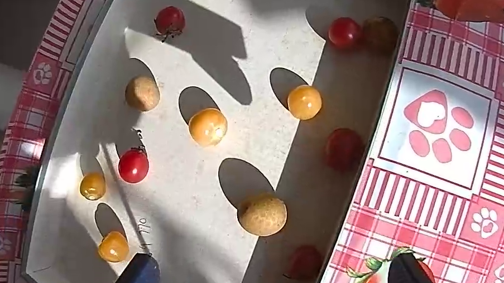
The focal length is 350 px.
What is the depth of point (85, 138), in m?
0.249
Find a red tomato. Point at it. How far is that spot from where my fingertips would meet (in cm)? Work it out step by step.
Where the fingertips would meet: at (275, 262), depth ≈ 12.9 cm
Red tomato: at (134, 163), depth ≈ 21.7 cm
Ahead = object depth − fingertip depth = 21.7 − 12.9 = 8.8 cm
Right of the fingertips ≈ -9.3 cm
Down from the fingertips ≈ -3.9 cm
Straight-line distance = √(ahead² + right² + down²) = √(8.8² + (-9.3)² + (-3.9)²) = 13.4 cm
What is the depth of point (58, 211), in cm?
24.5
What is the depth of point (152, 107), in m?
0.226
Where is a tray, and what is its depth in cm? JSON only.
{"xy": [258, 5], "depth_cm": 22.9}
